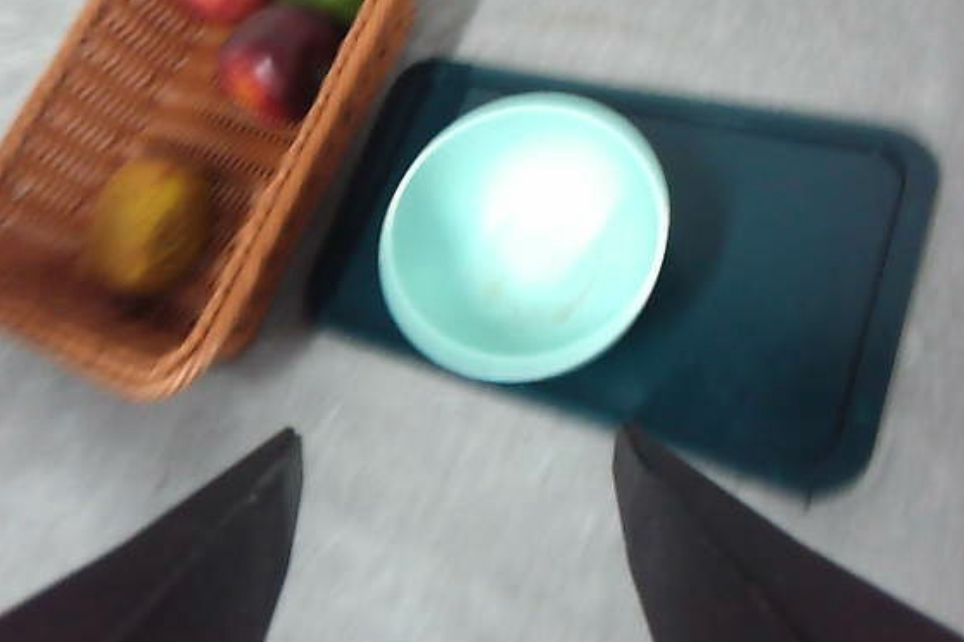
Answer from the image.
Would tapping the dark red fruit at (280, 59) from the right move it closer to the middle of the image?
no
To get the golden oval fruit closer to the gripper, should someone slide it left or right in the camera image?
right
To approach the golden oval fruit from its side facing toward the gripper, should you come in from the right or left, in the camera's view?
right
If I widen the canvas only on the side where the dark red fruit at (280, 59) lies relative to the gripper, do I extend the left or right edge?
left
